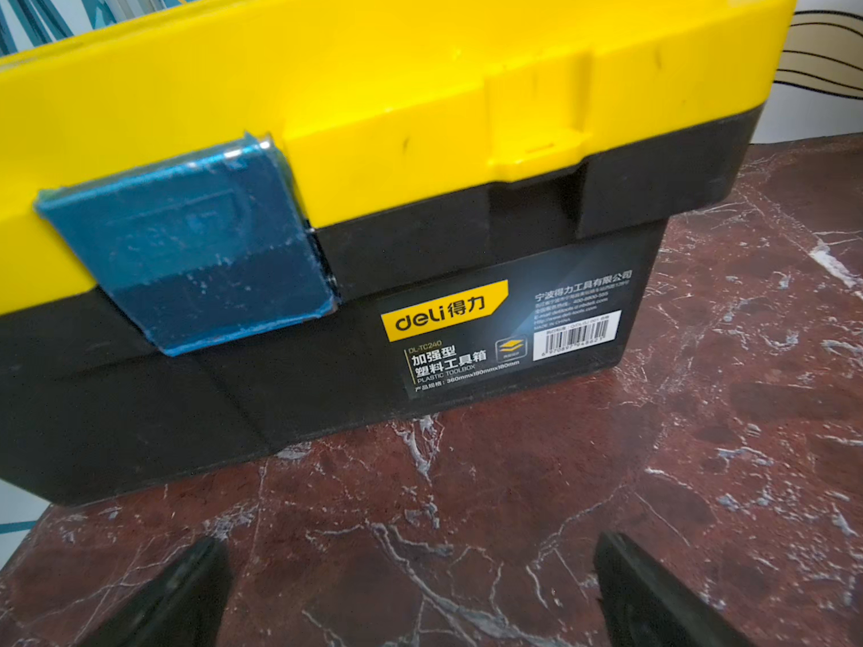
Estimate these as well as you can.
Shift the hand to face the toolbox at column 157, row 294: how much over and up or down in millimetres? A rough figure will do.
79 left; 44 up
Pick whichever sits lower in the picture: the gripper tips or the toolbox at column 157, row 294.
the gripper tips
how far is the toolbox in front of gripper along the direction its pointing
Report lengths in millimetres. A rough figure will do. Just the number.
49
